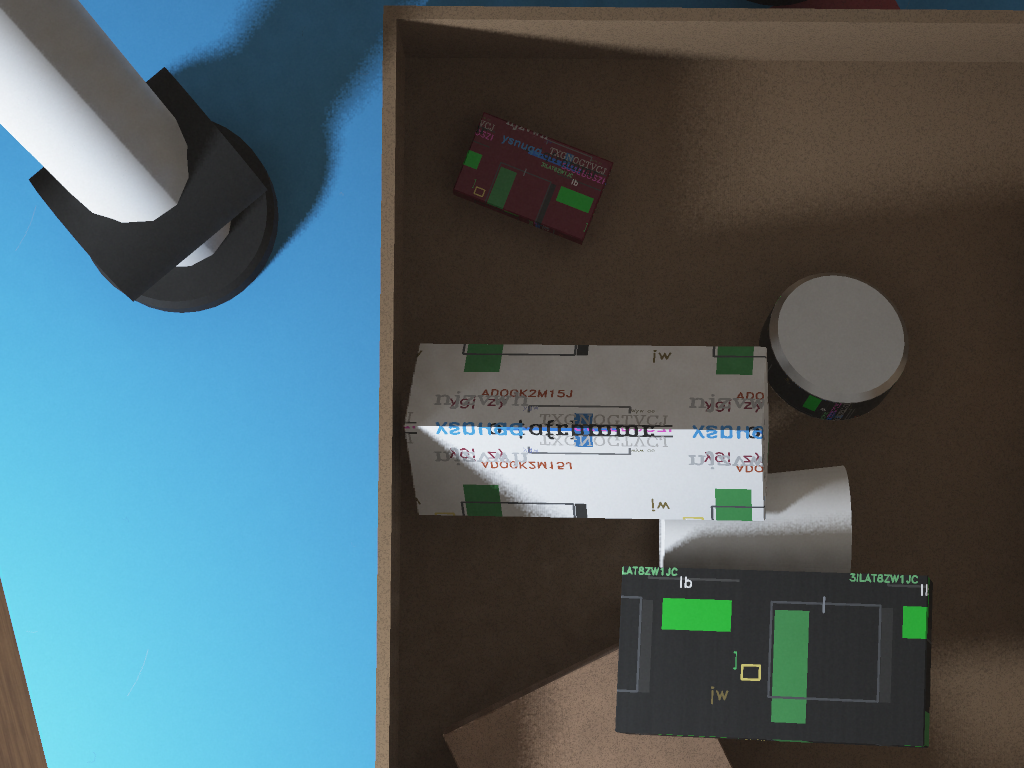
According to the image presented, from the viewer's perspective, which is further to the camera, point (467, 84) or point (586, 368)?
point (467, 84)

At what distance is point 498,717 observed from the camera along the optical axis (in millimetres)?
1479

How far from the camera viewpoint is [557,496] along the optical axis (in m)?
1.475

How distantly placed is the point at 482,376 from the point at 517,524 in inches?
4.80

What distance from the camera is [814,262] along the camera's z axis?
1561mm

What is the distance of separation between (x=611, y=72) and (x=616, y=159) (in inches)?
2.11

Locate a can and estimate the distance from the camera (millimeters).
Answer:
(834, 346), 1507 millimeters

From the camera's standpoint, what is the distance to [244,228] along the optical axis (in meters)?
1.530

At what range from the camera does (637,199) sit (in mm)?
1563

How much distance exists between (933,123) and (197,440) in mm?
489

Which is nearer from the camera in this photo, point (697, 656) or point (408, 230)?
point (697, 656)

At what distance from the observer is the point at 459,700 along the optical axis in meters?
1.544

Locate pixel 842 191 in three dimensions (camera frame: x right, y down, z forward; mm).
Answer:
(202, -117, 1563)

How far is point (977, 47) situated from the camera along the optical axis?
4.995 ft

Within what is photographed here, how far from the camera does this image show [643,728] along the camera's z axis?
143.8cm

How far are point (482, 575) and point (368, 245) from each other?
0.698 feet

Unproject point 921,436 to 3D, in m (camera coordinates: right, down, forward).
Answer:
(0.248, 0.032, 1.554)
